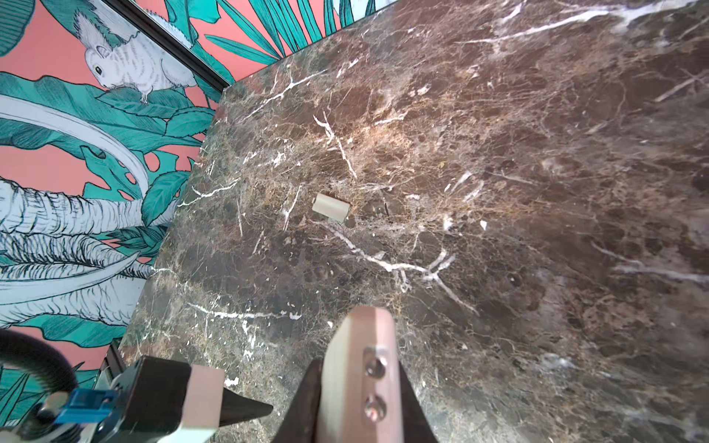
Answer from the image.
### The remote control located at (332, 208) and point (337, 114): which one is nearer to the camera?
remote control located at (332, 208)

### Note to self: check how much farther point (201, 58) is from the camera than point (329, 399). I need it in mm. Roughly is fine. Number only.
631

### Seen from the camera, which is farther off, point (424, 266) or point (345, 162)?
point (345, 162)

